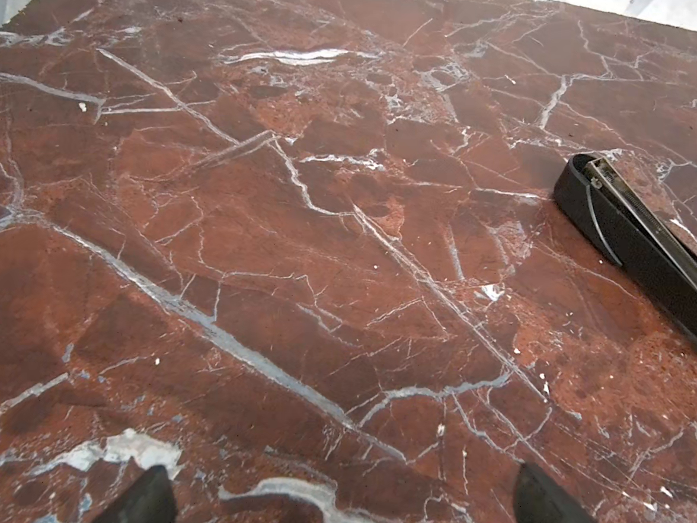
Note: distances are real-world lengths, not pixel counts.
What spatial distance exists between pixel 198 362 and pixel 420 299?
0.116 m

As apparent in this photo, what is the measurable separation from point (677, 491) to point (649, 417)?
3.0cm

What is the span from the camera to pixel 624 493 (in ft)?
0.583

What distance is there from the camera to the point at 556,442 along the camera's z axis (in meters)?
0.186

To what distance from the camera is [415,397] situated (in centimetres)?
18.8

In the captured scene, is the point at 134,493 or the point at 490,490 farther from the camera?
the point at 490,490

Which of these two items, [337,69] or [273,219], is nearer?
[273,219]

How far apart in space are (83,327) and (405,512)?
164 millimetres

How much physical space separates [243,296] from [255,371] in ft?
0.125

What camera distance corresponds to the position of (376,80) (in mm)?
315

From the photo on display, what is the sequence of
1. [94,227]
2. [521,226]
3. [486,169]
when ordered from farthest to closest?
[486,169] > [521,226] > [94,227]

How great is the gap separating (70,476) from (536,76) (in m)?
0.403

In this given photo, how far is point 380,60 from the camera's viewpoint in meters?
0.331

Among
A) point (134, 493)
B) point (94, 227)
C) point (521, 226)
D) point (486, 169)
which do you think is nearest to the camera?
point (134, 493)

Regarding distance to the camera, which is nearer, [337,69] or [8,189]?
[8,189]

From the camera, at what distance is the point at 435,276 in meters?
0.225

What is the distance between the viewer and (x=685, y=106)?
349mm

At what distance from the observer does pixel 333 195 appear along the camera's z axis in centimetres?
24.8

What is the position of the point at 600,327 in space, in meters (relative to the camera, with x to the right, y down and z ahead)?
(0.138, 0.034, 0.222)

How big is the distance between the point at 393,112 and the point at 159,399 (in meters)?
0.234

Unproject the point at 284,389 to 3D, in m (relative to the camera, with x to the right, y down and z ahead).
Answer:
(-0.029, 0.055, 0.183)

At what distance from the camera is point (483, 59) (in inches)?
13.80

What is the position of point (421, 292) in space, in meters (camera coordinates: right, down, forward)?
(0.040, 0.016, 0.219)
